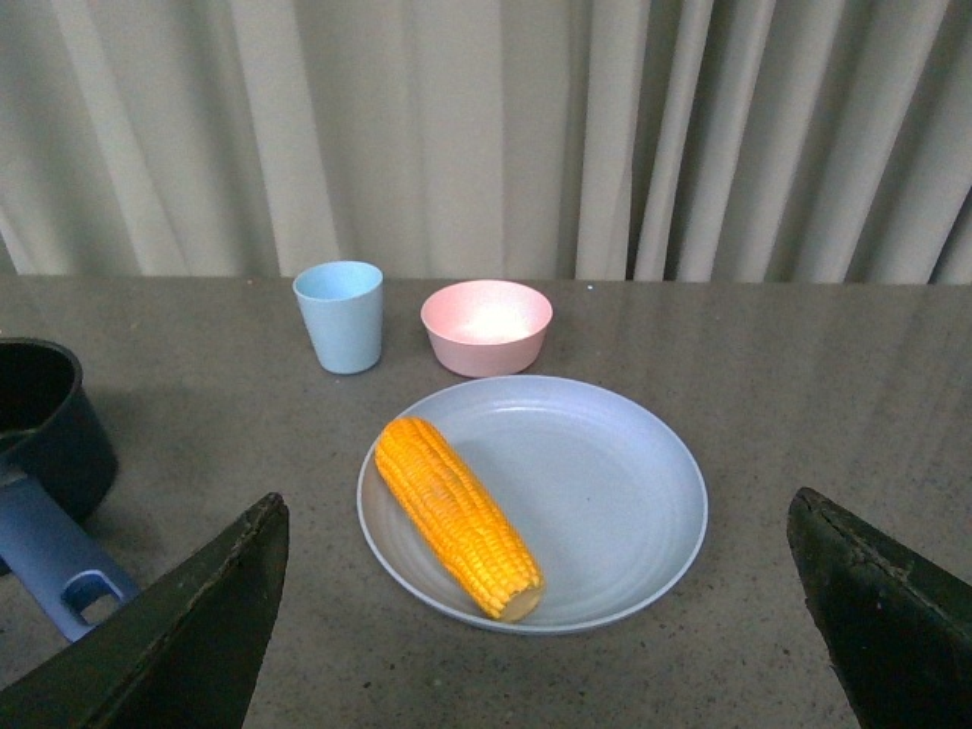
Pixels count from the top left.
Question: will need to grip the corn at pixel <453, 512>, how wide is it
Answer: 4.5 cm

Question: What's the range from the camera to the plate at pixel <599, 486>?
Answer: 42.5 cm

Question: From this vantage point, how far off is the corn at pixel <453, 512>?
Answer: 34.5 cm

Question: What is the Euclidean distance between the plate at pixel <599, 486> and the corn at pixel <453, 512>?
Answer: 12.6 cm

